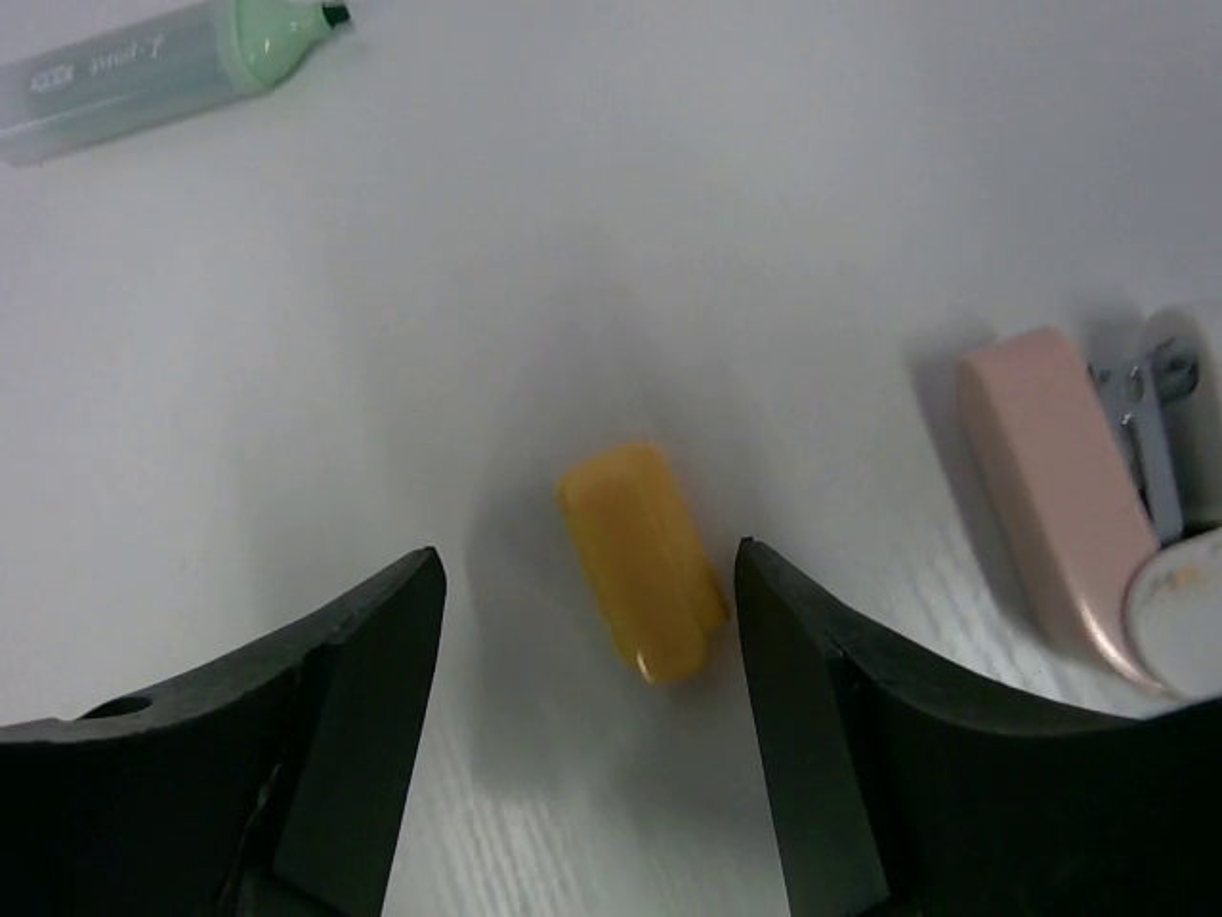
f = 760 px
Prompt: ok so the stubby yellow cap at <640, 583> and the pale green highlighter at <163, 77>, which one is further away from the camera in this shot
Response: pale green highlighter

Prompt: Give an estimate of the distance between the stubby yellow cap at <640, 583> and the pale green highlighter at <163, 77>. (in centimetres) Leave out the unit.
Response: 16.9

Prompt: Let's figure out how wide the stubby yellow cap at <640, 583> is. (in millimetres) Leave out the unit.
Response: 23

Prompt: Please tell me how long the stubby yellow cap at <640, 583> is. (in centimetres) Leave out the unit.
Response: 4.6

